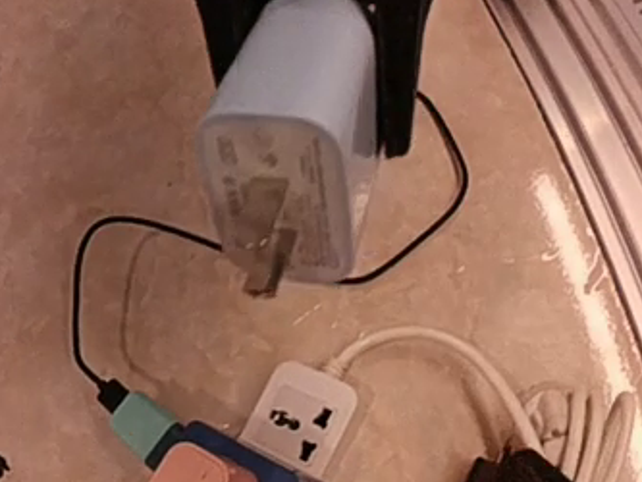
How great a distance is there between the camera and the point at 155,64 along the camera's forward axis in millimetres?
503

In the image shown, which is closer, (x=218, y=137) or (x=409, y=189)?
(x=218, y=137)

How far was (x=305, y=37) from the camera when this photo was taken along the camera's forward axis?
12.1 cm

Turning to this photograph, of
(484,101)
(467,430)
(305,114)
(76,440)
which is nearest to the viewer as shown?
(305,114)

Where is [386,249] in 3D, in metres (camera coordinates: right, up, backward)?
(0.039, -0.005, -0.409)

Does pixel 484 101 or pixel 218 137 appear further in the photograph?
pixel 484 101

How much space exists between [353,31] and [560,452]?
0.255 m

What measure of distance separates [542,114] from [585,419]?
0.661 ft

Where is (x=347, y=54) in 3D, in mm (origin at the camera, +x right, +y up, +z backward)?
(5, 34, -121)

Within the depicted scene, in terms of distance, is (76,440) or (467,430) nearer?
(467,430)

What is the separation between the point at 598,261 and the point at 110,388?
0.920ft

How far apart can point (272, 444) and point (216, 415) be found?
2.17 inches

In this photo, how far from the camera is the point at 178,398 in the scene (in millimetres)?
396

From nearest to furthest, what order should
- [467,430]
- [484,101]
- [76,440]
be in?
[467,430]
[76,440]
[484,101]

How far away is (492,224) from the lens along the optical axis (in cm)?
40.2

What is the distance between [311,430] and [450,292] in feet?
0.373

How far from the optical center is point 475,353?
349 mm

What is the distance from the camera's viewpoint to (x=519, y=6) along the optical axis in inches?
17.98

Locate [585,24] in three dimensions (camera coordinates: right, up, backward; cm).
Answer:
(18.9, 14.6, -43.9)

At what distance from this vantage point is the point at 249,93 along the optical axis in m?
0.112

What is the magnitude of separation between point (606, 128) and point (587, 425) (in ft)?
0.633

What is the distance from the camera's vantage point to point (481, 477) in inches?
12.74

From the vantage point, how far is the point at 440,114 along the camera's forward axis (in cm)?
43.7
